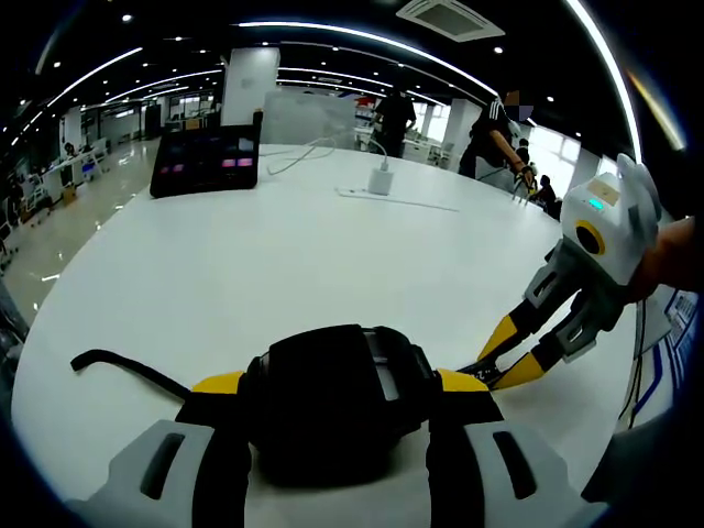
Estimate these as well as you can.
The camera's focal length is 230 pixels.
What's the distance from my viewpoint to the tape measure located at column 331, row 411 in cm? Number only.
6.3
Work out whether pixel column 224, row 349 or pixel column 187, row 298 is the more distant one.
pixel column 187, row 298
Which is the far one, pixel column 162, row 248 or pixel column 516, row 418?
pixel column 162, row 248
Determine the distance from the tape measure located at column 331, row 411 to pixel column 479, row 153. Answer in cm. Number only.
160.3
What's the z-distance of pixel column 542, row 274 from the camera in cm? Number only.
14.7
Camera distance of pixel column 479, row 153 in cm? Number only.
118.0
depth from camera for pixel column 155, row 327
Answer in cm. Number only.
14.4
